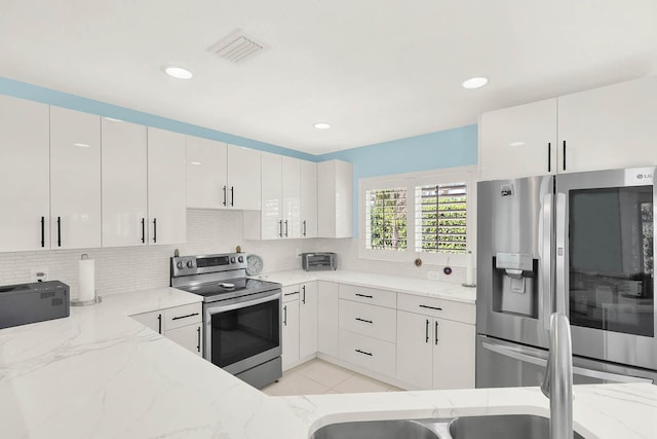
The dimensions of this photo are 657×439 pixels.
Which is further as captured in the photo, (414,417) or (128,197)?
(128,197)

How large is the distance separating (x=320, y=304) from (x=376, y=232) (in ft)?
3.35

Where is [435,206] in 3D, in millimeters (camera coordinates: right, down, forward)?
(1068, -133, 3262)

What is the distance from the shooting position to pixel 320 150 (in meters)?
4.09

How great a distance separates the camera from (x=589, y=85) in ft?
7.04

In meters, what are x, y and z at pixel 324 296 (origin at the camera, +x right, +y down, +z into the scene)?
(-0.04, 0.81, 3.43)

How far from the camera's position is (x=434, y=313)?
2664 mm

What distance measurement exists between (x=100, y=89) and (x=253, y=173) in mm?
1364

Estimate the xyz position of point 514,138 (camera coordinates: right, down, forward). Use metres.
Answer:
(1.30, -0.56, 2.28)

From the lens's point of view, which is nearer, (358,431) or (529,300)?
(358,431)

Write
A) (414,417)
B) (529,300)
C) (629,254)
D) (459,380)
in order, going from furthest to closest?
(459,380)
(529,300)
(629,254)
(414,417)

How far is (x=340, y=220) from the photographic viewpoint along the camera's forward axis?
151 inches

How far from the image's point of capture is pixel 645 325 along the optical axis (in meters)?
1.76

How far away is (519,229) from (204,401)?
204 cm

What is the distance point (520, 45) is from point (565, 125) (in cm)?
72

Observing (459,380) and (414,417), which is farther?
(459,380)

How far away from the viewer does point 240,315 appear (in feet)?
8.95

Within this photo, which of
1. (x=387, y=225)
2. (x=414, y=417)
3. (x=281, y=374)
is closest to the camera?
(x=414, y=417)

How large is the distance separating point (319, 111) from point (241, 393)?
216cm

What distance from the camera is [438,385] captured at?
265 cm

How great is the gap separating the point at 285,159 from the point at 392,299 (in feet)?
6.03

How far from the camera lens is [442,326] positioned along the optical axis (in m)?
2.61

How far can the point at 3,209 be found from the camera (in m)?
1.90
